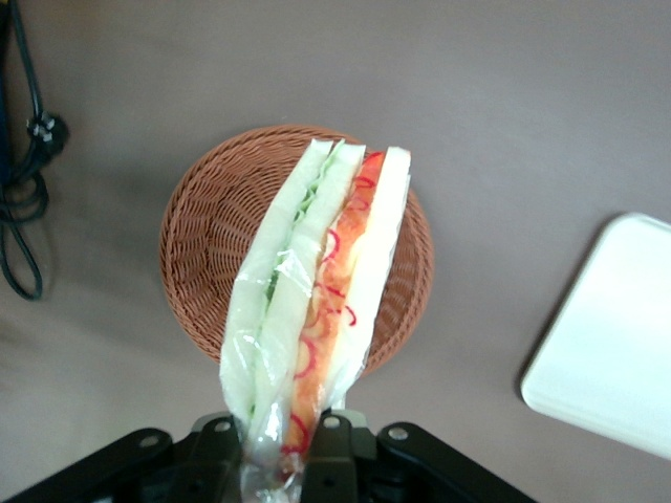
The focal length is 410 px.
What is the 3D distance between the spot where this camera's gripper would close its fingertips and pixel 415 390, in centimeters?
40.2

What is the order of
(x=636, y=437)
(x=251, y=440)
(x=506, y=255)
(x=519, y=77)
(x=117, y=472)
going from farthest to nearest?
(x=636, y=437), (x=506, y=255), (x=519, y=77), (x=251, y=440), (x=117, y=472)

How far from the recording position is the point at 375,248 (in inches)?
5.63

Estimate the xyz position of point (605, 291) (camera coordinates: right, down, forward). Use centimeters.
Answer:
(31.6, 4.1, 47.9)

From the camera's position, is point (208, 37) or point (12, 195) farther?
point (12, 195)

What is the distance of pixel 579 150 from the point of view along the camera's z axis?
445mm

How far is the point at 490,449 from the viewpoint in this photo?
0.546m

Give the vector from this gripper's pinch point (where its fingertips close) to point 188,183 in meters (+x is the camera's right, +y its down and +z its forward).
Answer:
(-0.143, -0.128, 0.255)

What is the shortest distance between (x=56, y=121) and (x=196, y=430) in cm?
47.5

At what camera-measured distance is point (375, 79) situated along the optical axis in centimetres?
43.7

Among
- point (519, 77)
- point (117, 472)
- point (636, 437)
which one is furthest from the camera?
point (636, 437)

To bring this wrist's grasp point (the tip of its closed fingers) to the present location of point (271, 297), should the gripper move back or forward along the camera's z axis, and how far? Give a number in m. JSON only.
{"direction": "back", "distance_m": 0.030}

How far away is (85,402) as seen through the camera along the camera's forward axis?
559 mm

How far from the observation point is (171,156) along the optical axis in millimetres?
468

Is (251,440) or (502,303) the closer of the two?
(251,440)

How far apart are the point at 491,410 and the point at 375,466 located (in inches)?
19.21

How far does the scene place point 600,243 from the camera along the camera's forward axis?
1.526 ft

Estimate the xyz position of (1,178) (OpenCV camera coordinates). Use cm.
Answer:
(-37.8, -8.8, 45.4)

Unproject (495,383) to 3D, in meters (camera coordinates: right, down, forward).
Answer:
(0.202, 0.162, 0.521)

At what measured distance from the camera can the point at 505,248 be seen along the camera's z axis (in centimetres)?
47.7

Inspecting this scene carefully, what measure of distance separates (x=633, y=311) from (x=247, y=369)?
1.721ft

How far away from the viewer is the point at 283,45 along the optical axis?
1.421ft

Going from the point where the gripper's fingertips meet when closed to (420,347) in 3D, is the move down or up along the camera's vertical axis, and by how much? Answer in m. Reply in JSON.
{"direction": "down", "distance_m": 0.062}

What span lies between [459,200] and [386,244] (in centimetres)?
34.8

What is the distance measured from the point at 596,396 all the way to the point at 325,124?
1.565 feet

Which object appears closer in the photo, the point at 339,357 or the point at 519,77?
the point at 339,357

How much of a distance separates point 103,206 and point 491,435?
57.4 cm
